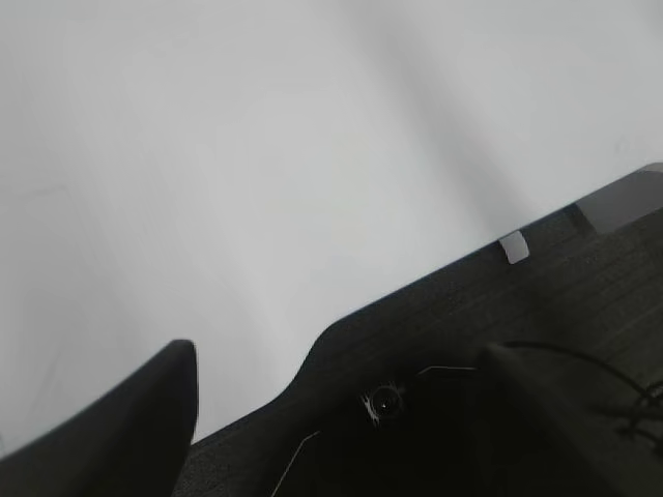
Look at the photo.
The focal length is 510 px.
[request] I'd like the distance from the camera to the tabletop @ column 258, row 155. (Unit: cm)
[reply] 33.9 cm or so.
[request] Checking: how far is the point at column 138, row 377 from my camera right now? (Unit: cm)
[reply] Approximately 9.8 cm.
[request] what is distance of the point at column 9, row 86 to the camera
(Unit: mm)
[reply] 322 mm or so.
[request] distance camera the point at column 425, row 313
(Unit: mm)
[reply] 1093 mm from the camera.
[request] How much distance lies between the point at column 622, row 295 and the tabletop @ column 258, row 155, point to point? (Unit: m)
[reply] My estimate is 1.155 m.
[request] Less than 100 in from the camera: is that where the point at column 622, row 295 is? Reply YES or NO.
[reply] YES
